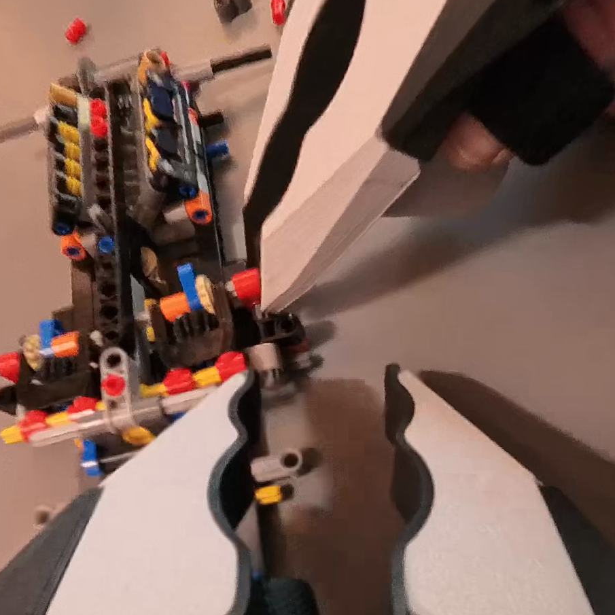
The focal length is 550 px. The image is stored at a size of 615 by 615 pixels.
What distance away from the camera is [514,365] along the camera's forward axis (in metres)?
0.160

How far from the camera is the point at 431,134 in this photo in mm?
126

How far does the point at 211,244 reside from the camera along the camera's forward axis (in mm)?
198

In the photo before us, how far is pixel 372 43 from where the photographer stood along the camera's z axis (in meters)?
0.130

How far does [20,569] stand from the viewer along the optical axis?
72 mm

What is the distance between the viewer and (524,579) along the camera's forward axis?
6.9cm

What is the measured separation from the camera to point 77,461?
182 mm

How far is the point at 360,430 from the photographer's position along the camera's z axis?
162mm

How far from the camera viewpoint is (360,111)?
0.130 m
